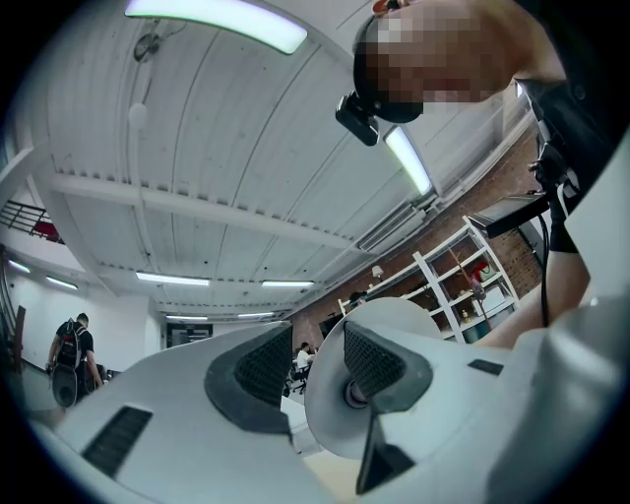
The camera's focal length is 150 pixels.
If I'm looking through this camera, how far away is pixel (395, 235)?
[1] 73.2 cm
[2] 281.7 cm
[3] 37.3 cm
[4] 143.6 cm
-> 2
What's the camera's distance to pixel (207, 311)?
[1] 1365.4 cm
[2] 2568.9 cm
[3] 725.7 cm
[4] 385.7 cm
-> 4
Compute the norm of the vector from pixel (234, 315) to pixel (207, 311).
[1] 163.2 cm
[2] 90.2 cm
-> 2
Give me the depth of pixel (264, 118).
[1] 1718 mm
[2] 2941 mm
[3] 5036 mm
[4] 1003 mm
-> 4
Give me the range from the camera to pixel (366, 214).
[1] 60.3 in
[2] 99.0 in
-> 2
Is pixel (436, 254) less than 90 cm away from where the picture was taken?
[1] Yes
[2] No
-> 2
